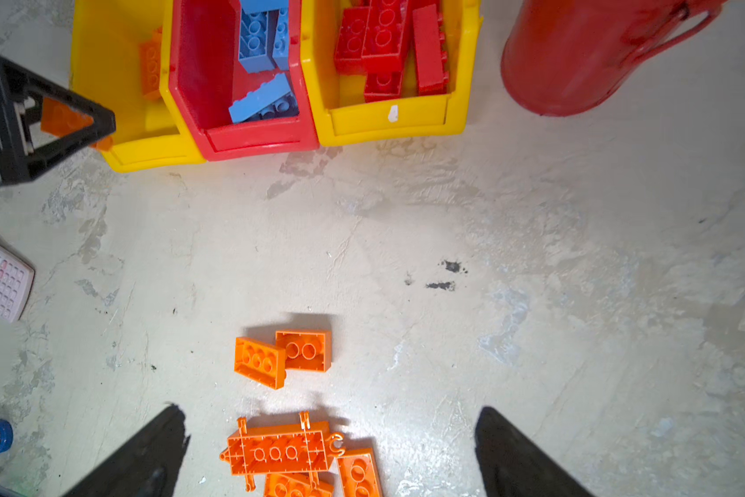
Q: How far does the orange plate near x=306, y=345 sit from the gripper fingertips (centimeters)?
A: 17.5 cm
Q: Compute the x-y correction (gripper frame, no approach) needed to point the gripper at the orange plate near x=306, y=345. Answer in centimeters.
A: 1.8 cm left, 9.6 cm down
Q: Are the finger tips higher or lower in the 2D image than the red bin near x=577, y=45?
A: lower
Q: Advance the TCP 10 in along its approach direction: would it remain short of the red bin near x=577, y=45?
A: no
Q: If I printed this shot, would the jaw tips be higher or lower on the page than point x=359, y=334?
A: lower
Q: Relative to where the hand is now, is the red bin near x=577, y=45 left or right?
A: right
